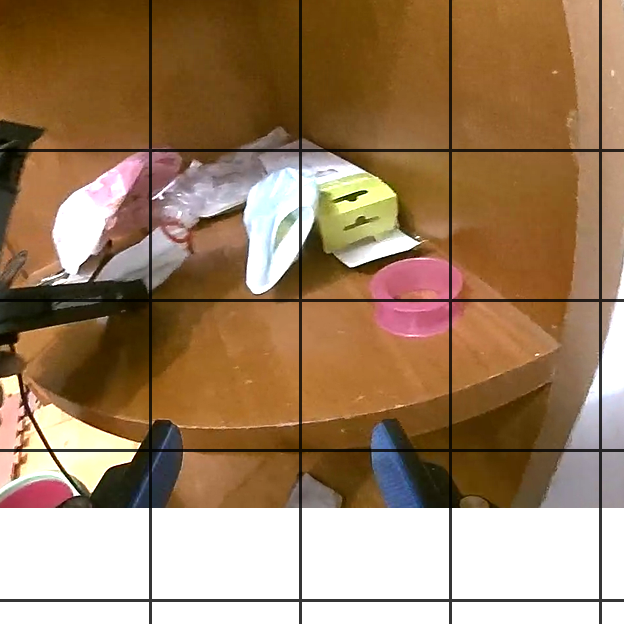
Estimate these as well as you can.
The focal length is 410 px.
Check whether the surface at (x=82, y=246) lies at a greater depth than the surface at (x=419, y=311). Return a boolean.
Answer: true
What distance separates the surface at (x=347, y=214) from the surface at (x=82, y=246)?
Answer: 24.1 centimeters
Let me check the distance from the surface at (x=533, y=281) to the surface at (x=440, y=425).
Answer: 7.8 centimeters
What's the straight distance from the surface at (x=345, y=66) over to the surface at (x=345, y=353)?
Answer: 20.1 centimeters
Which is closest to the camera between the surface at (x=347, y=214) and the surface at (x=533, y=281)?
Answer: the surface at (x=533, y=281)
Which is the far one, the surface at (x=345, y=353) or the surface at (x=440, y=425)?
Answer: the surface at (x=345, y=353)
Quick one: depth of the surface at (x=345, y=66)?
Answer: 27.0 centimeters
